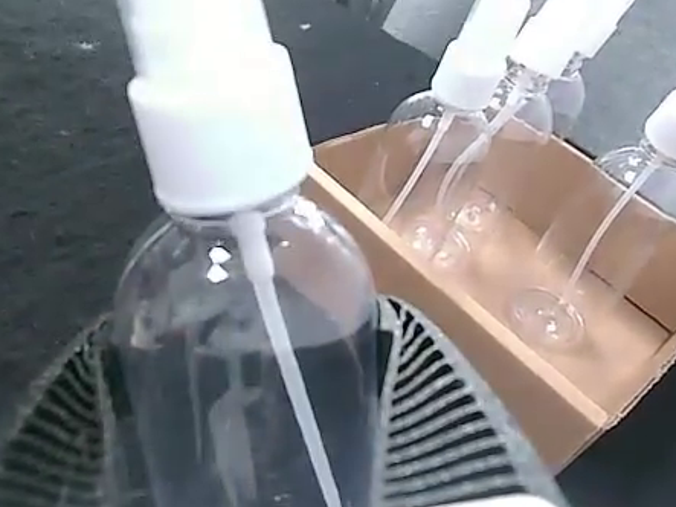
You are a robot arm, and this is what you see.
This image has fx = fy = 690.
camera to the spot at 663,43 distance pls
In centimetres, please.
60.2 cm
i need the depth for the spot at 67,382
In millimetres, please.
107 mm
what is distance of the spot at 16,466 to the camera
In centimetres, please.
9.0 cm
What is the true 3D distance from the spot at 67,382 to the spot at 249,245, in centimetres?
3.6 cm
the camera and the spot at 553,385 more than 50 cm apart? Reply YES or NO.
NO
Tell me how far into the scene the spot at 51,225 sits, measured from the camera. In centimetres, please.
28.8 cm
